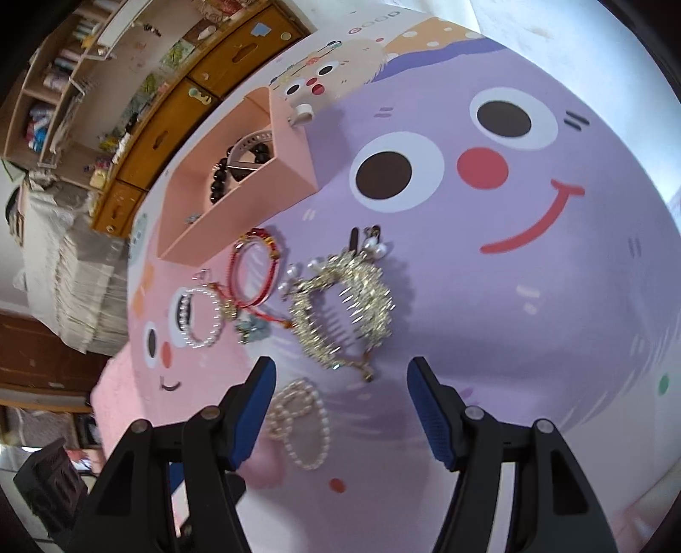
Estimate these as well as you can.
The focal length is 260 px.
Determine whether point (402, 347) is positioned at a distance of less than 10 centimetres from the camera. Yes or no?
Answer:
no
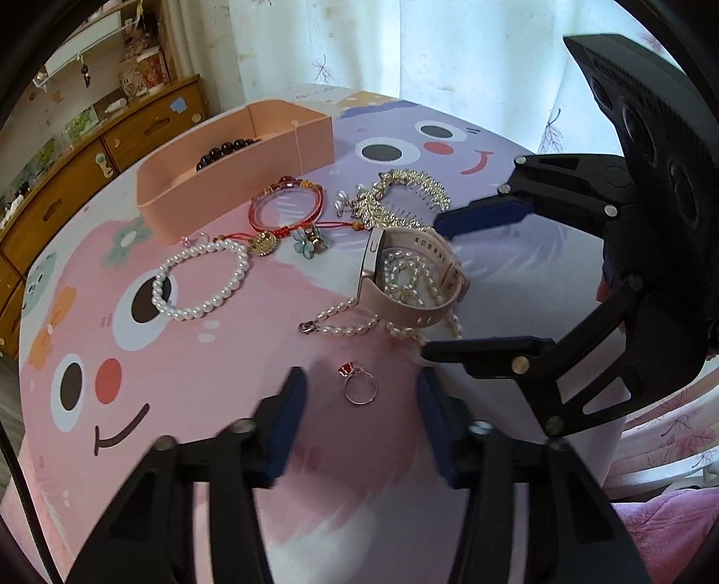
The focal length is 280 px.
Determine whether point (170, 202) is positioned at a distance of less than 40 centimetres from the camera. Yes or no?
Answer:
yes
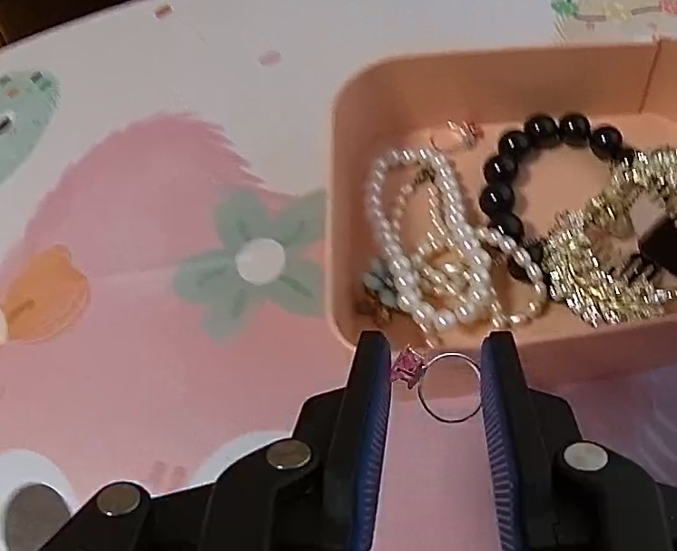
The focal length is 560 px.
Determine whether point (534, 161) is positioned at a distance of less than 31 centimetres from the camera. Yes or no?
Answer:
yes
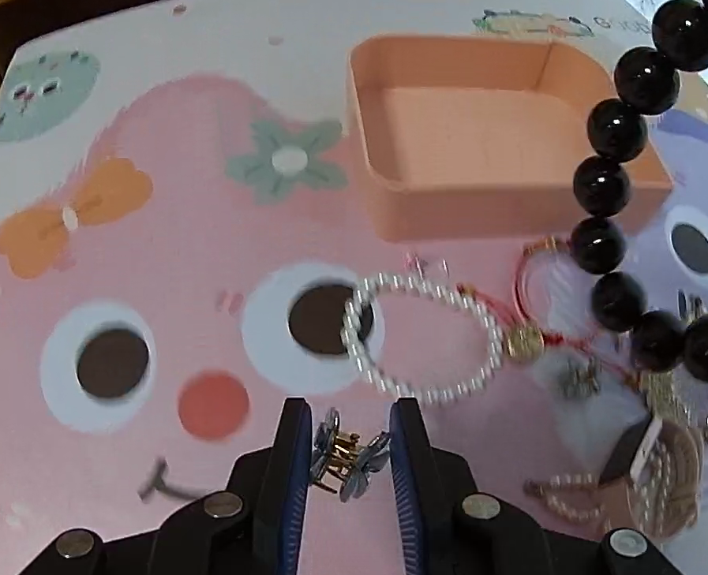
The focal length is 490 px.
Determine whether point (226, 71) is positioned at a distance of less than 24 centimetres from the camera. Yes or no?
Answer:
no
